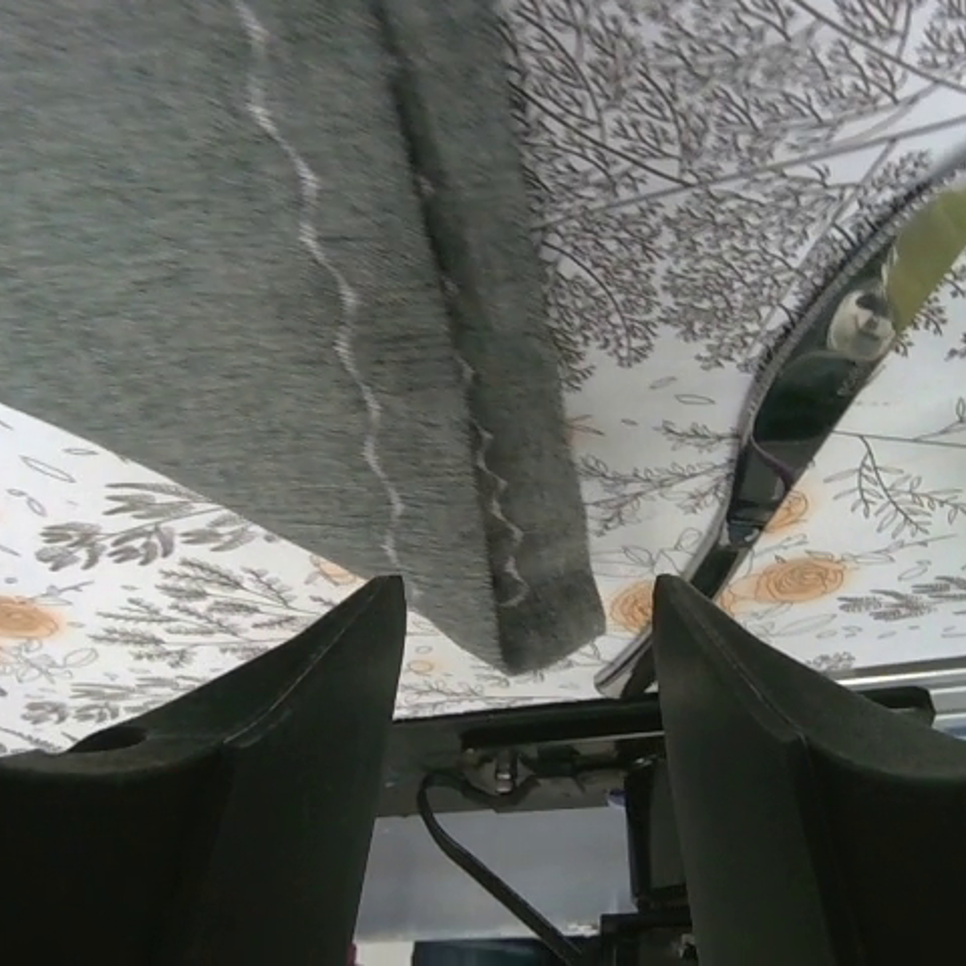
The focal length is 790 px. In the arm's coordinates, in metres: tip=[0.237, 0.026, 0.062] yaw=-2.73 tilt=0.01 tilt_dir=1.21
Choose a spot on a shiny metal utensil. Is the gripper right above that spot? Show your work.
Shiny metal utensil: pixel (826, 357)
Spot straight below the gripper: (530, 409)
Offset right in the picture ≈ 0.063 m
Offset up in the picture ≈ 0.016 m
Picture right, in the arm's axes = (cos(yaw), sin(yaw)) = (cos(-2.73), sin(-2.73)) = (-0.916, -0.400)
Picture up, in the arm's axes = (-sin(yaw), cos(yaw)) = (0.400, -0.916)
Move = offset right × picture right + offset up × picture up = 0.063 × (-0.916, -0.400) + 0.016 × (0.400, -0.916) = (-0.051, -0.040) m
Goal = tip + move = (0.237, 0.026) + (-0.051, -0.040) = (0.186, -0.014) m
Distance to move = √((-0.051)² + (-0.040)²) = 0.065 m
Lined up (within 0.02 m)? 0.065 ≥ 0.02, so no
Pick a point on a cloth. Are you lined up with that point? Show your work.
Cloth: pixel (159, 242)
Spot straight below the gripper: (530, 409)
Offset right in the picture ≈ -0.069 m
Offset up in the picture ≈ 0.044 m
Picture right, in the arm's axes = (cos(yaw), sin(yaw)) = (cos(-2.73), sin(-2.73)) = (-0.916, -0.400)
Picture up, in the arm's axes = (-sin(yaw), cos(yaw)) = (0.400, -0.916)
Move = offset right × picture right + offset up × picture up = -0.069 × (-0.916, -0.400) + 0.044 × (0.400, -0.916) = (0.081, -0.013) m
Goal = tip + move = (0.237, 0.026) + (0.081, -0.013) = (0.318, 0.013) m
Distance to move = √(0.081² + (-0.013)²) = 0.082 m
Lined up (within 0.02 m)? 0.082 ≥ 0.02, so no
